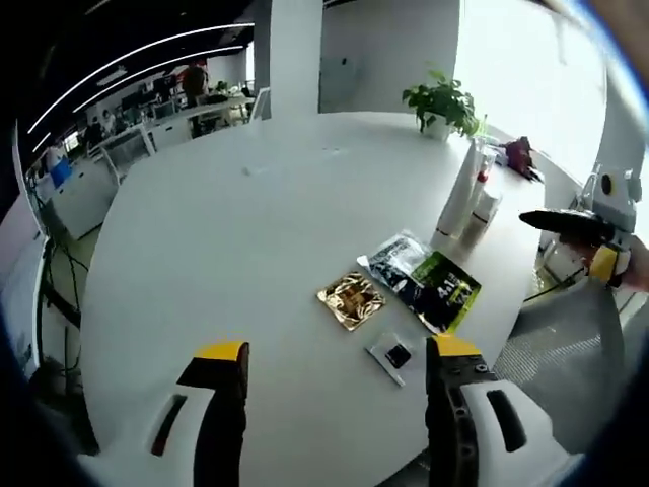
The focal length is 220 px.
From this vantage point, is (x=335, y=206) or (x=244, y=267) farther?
(x=335, y=206)

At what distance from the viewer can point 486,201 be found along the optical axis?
23.2 cm

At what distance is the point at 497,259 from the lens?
305mm

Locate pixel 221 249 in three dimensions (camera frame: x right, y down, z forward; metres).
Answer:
(-0.164, 0.009, 0.300)

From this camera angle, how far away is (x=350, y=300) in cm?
24.9

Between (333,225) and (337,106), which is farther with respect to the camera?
(337,106)

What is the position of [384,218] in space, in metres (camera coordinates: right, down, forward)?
(0.099, -0.043, 0.367)

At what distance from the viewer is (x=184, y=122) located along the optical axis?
1.537m

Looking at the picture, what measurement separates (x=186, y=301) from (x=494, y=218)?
62.6cm

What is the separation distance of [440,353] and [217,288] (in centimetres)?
26.0

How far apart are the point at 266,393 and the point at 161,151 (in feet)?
3.485

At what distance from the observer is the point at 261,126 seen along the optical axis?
846mm

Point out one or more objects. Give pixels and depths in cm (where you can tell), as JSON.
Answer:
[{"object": "potted plant", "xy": [442, 101], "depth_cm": 69.7}, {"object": "tall white tube", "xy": [456, 193], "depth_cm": 24.8}, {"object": "red-collared pump bottle", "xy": [483, 195], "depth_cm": 23.4}, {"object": "round white table", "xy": [223, 233], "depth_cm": 32.5}, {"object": "gold foil sachet", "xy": [351, 298], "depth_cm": 25.1}, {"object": "small clear sachet", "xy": [391, 356]}]

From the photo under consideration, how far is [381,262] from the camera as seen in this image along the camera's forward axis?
292 millimetres

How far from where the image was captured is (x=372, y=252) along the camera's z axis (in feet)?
1.011

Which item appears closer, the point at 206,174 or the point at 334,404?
the point at 334,404

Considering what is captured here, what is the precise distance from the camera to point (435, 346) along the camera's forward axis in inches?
3.68

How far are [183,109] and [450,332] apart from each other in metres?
4.409
